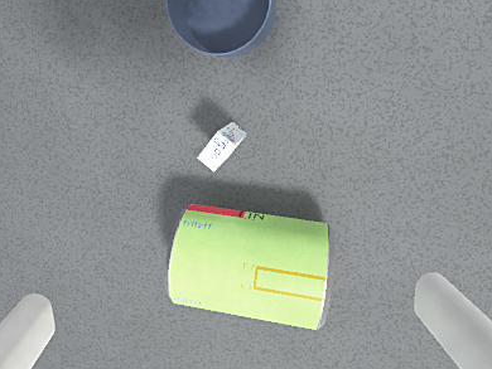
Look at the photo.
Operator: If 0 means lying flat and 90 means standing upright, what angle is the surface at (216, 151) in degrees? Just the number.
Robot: 0
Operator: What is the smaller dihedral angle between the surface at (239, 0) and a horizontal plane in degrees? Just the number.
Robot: 0
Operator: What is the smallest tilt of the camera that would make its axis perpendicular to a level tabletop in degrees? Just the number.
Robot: 18
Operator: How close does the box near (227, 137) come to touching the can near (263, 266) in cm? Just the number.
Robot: 3.3
